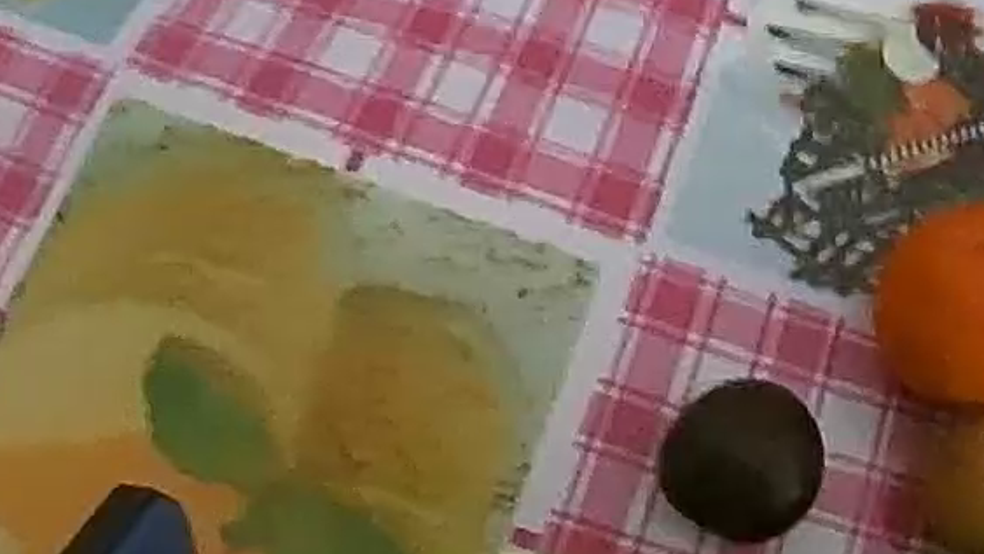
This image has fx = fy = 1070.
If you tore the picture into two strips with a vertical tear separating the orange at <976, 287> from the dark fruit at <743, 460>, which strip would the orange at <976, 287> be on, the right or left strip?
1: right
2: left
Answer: 1
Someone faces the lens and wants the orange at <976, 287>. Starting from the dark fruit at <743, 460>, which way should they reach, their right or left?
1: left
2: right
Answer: 1
